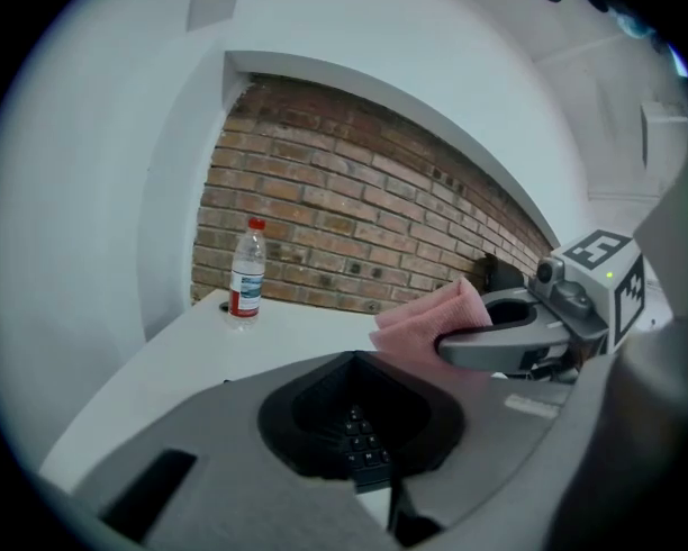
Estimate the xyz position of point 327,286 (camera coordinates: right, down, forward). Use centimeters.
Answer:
(-5.2, 3.4, 53.4)

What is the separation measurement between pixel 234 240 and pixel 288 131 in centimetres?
36.2

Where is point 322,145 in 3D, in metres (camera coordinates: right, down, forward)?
(-0.068, -0.388, 0.428)

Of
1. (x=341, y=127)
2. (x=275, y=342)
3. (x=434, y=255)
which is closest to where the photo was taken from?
(x=275, y=342)

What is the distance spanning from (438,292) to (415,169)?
1.859 feet

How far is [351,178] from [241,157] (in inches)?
13.20

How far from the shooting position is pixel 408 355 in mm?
136

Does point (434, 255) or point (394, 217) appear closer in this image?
point (394, 217)

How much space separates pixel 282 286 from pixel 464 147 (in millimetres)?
793

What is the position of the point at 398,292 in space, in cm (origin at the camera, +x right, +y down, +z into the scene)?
(19.9, 6.4, 59.7)

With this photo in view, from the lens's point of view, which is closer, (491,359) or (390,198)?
(491,359)

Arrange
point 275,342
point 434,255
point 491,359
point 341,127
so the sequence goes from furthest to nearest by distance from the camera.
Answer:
point 434,255
point 341,127
point 275,342
point 491,359

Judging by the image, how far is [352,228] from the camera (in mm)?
508

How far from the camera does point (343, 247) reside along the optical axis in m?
0.517

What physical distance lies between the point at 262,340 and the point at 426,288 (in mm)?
584

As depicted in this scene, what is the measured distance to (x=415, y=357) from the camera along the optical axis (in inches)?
5.28

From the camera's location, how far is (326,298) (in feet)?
1.782

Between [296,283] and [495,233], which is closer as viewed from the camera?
[296,283]

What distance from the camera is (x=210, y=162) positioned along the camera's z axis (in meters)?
0.370

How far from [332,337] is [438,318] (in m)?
0.315

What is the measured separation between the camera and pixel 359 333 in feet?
1.455

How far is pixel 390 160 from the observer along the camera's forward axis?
479 millimetres

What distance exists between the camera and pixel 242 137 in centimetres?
37.3
